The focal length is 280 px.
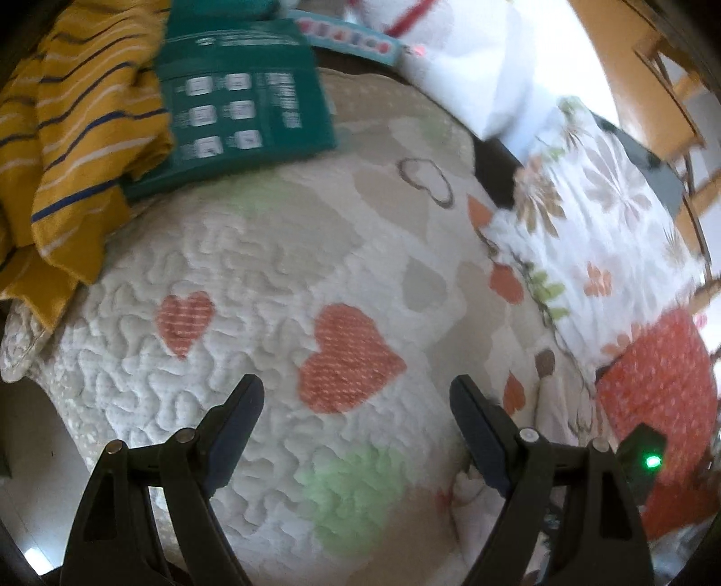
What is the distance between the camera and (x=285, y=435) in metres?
0.166

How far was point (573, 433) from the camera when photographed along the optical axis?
0.338 metres

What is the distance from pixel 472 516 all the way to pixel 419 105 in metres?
0.616

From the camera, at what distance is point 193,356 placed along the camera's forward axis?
155mm

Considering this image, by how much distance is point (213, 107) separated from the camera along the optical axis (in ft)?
0.578

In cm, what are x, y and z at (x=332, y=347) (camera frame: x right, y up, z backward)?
(-1.9, -3.5, -21.1)

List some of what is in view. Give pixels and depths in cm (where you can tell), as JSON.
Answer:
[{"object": "teal printed package", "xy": [243, 104], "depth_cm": 19.3}, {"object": "flower-patterned white pillow", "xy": [600, 235]}]

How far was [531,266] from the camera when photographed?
40.7 centimetres

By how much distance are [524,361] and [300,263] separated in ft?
1.115

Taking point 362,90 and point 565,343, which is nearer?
point 362,90

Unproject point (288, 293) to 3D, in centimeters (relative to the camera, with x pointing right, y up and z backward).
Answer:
(-5.3, 0.7, -20.8)

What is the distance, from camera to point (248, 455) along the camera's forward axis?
150 mm

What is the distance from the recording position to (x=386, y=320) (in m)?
0.249

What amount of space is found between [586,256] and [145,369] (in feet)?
1.952

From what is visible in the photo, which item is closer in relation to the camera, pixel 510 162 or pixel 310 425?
pixel 310 425

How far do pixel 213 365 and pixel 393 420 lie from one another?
14.3 centimetres

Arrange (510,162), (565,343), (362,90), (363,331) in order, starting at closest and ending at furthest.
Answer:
(363,331) → (362,90) → (565,343) → (510,162)

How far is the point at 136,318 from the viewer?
14.2 centimetres
